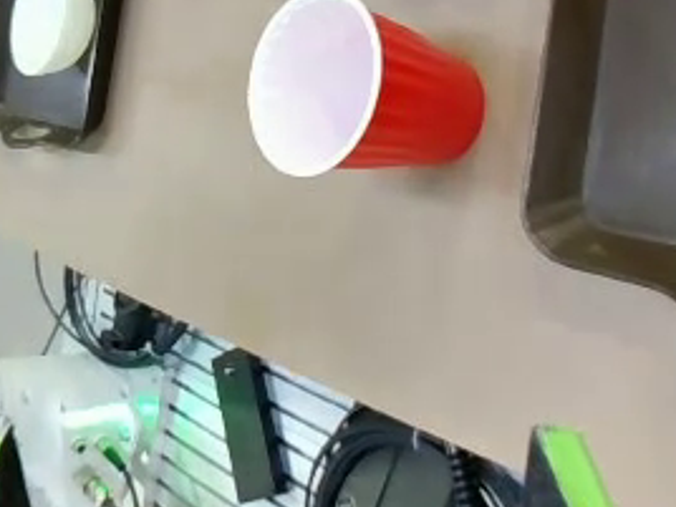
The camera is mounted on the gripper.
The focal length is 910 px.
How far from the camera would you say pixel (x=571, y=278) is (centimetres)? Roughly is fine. Roughly 47 centimetres
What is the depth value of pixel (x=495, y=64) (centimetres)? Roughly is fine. Roughly 51 centimetres
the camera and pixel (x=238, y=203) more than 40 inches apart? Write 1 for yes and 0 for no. 0
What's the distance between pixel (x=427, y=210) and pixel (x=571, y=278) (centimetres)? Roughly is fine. Roughly 11 centimetres
